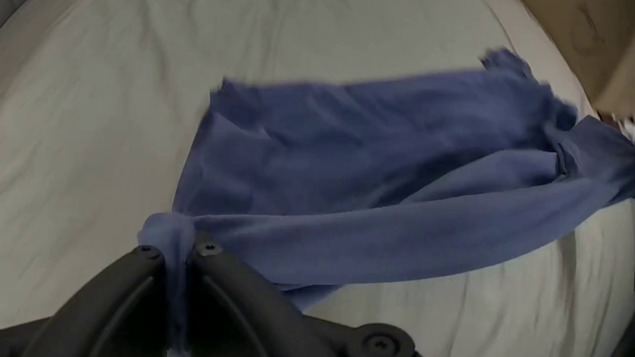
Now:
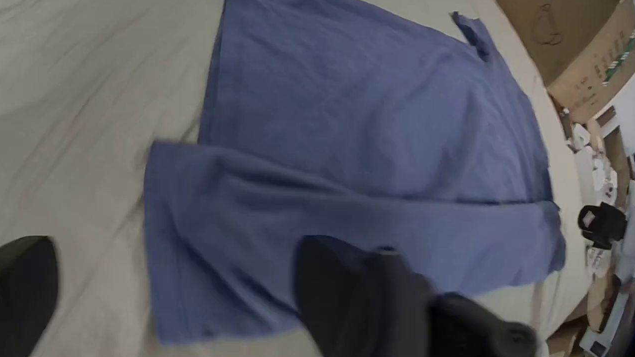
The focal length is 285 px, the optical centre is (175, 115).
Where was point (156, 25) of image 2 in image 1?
[104, 239]
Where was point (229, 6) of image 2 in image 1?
[185, 203]
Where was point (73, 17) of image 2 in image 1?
[29, 221]
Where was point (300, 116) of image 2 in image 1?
hidden
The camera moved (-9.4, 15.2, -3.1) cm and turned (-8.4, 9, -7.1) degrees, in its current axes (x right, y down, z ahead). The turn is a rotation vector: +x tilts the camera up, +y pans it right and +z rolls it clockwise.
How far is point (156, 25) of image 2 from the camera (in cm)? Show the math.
In image 1: (104, 239)
Lens distortion: too large to triangulate
Depth by eye ≈ 26.6 cm
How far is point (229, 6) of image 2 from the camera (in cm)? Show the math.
In image 1: (185, 203)
Lens distortion: too large to triangulate
Depth by eye ≈ 27.9 cm
